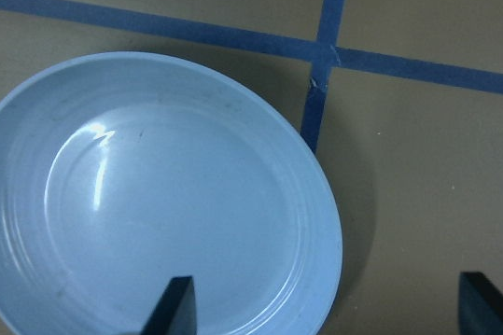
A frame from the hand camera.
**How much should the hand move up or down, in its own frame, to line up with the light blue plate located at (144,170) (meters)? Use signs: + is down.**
-0.029

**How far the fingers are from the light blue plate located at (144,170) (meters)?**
0.123

